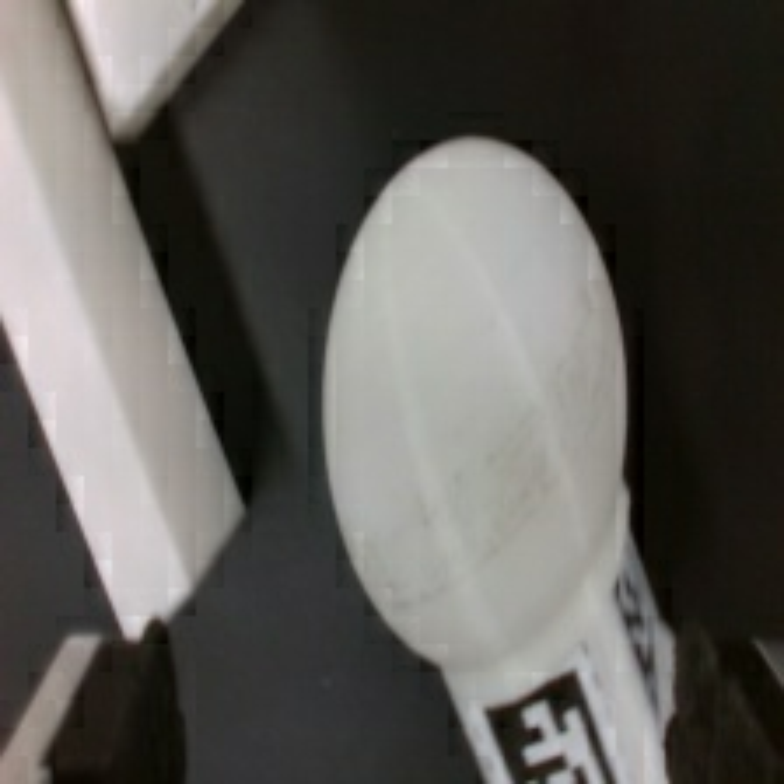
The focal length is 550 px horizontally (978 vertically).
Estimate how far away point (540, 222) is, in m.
0.092
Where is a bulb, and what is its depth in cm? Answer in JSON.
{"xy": [474, 386], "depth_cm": 8.6}
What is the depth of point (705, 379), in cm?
13.4
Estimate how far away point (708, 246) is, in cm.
13.0
